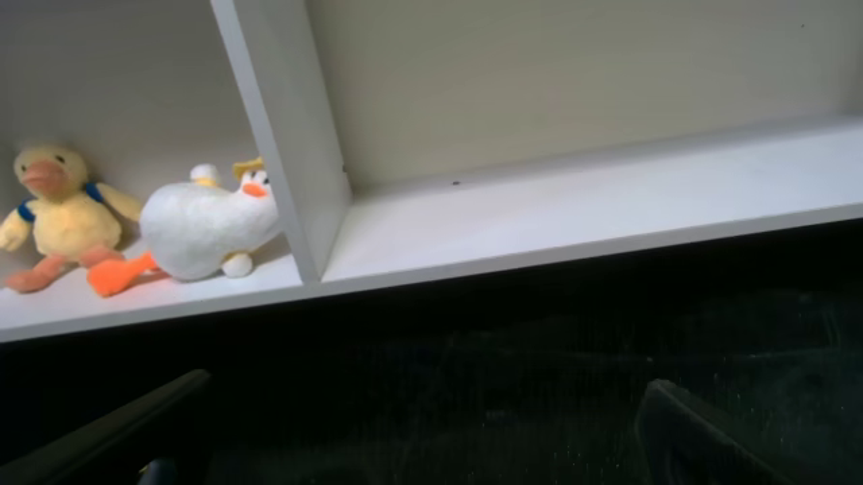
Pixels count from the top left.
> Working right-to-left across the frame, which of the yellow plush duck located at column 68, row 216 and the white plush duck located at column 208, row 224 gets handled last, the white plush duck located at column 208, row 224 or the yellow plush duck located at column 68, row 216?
the yellow plush duck
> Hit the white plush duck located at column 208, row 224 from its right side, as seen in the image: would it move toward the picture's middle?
no
